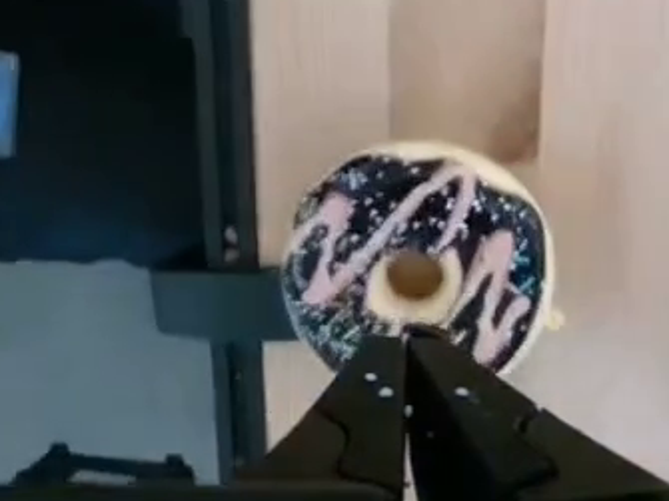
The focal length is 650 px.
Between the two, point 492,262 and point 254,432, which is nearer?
point 492,262

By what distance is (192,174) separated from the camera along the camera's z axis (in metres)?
0.23

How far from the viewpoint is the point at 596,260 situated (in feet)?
0.67

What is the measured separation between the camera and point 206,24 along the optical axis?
21.2 centimetres

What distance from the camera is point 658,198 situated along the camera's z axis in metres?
0.20

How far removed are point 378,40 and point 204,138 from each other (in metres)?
0.07

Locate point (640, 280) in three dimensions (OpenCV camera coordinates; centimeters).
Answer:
(9.6, 0.9, 20.2)

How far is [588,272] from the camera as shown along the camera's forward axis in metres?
0.20

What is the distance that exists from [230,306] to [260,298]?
0.01 metres

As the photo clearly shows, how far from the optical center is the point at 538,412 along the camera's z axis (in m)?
0.07

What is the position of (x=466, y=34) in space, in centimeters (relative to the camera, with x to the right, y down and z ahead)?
(4.0, -6.6, 19.5)

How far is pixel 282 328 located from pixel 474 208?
0.08 metres

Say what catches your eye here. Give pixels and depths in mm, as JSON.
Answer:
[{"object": "dark speckled donut", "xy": [420, 262], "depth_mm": 189}]

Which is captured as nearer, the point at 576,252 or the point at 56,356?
the point at 576,252

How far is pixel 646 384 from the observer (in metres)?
0.21

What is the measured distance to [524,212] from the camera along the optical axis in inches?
7.08

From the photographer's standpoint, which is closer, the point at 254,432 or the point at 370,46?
the point at 370,46

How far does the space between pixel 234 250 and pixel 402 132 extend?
0.238ft
